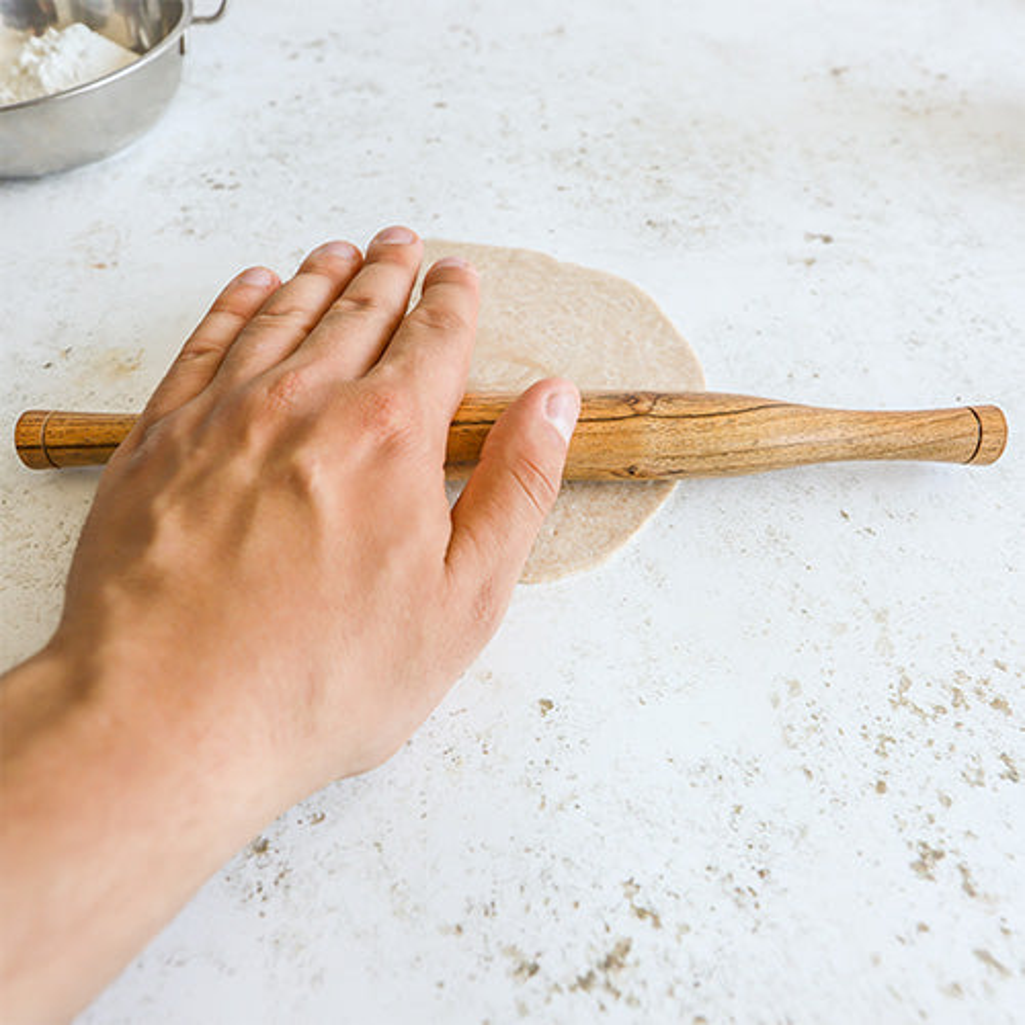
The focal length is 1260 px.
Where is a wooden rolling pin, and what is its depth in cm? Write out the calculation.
Position in the image: (638, 433)
Opposite edges: (15, 433), (999, 433)
Apparent size = 999 - 15 = 984 px
Real size ~ 31.6 cm
Depth = focal length * real size / apparent size = 1260 * 31.6 / 984 = 40.5 cm
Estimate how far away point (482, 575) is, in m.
0.351
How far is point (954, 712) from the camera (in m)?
0.383
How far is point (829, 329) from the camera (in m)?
0.490
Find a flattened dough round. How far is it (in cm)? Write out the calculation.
Position in the image: (589, 355)
Opposite edges: (540, 253), (613, 548)
Apparent size = sqrt((613 - 540)**2 + (548 - 253)**2) = 304 px
Real size ~ 11.2 cm
Depth = focal length * real size / apparent size = 1260 * 11.2 / 304 = 46.4 cm
